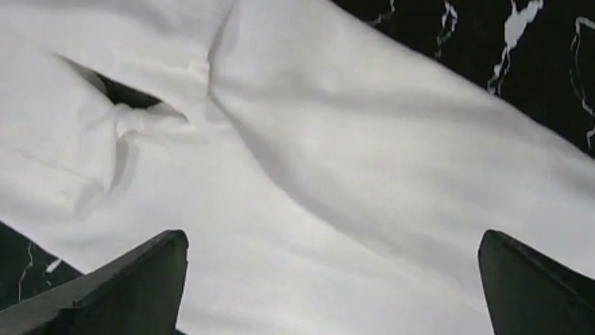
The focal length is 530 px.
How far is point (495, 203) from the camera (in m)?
0.299
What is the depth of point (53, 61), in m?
0.307
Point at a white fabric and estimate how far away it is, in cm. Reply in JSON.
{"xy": [336, 178], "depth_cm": 30.9}
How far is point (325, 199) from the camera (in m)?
0.314
